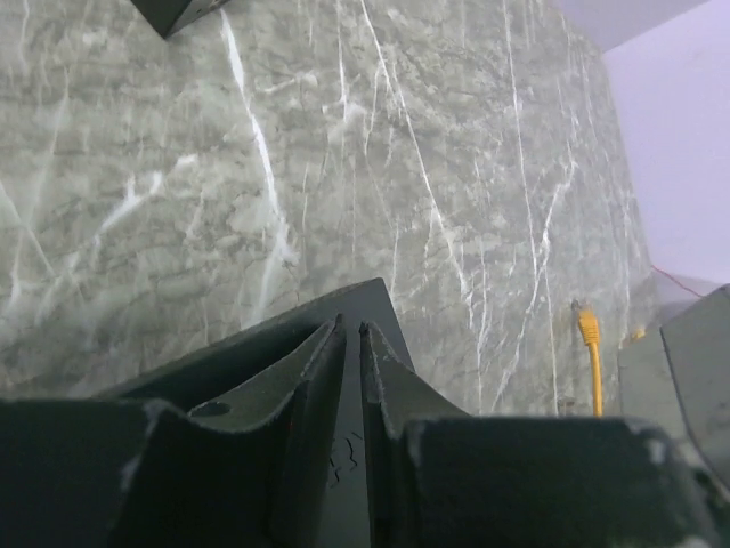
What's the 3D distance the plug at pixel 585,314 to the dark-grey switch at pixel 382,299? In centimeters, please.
25.7

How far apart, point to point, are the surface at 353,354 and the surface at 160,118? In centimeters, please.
10.5

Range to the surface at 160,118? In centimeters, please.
14.9

